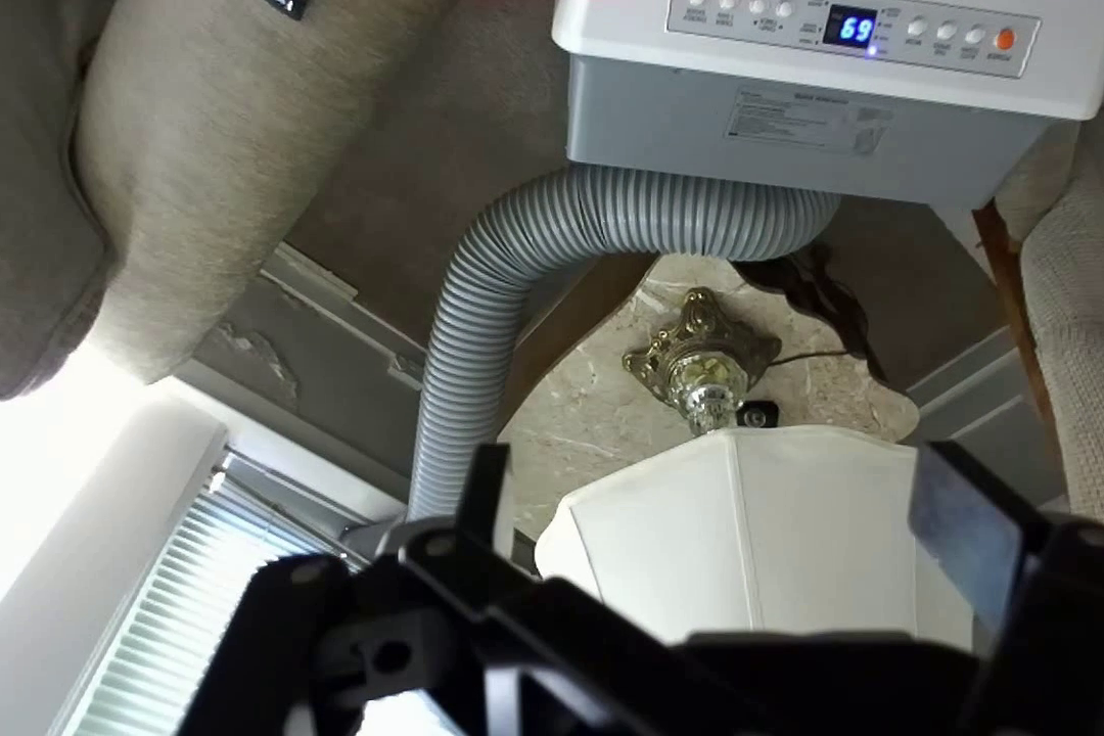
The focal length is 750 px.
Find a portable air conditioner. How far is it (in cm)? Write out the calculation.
Location: (815, 67)
Endpoints: (569, 106), (1100, 106)
Size in the image = 1100 − 569 = 531 px
Real size ≈ 47.0 cm
Distance = focal length × real size / size in the image = 750 × 47.0 / 531 = 66.4 cm
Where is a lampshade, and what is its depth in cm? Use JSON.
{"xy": [806, 541], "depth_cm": 67.1}
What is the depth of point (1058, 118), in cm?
67.2
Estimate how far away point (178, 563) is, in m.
1.19
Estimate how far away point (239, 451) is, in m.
1.36
